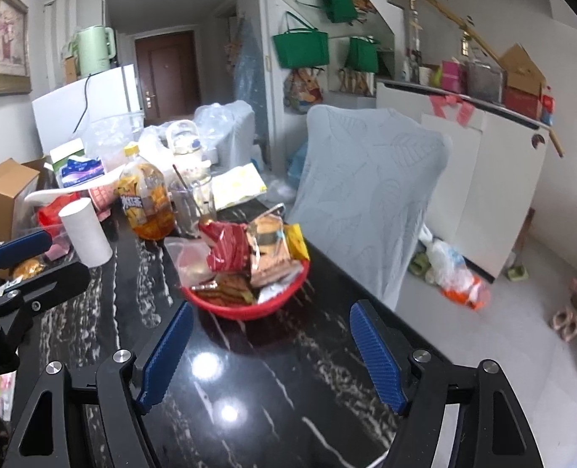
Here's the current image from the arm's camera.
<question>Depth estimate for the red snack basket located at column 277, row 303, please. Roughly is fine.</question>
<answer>11 inches</answer>
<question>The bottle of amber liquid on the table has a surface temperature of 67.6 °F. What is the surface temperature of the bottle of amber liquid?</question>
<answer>67.6 °F</answer>
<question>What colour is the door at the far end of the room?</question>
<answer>Dark brown</answer>
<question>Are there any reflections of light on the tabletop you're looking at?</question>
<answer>Yes, bright spots of light are reflected on its glossy dark surface.</answer>
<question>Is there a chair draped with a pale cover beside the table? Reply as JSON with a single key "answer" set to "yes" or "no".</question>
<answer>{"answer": "yes"}</answer>
